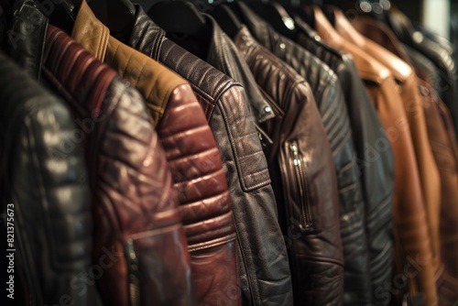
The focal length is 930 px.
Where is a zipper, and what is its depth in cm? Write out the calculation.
Position in the image: (301, 187)
Endpoints: (294, 141), (308, 229)
Size in the image = sqrt((308 - 294)**2 + (229 - 141)**2) = 89 px
True size ~ 14.5 cm
Distance from the camera = focal length * true size / size in the image = 930 * 14.5 / 89 = 151.5 cm
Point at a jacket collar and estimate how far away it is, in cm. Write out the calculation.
Position in the image: (236, 70)
Endpoints: (204, 14), (268, 119)
Size in the image = sqrt((268 - 204)**2 + (119 - 14)**2) = 123 px
True size ~ 19.7 cm
Distance from the camera = focal length * true size / size in the image = 930 * 19.7 / 123 = 149.0 cm
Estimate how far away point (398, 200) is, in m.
1.708
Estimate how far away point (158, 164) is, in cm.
123.1
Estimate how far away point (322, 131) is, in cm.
152.2
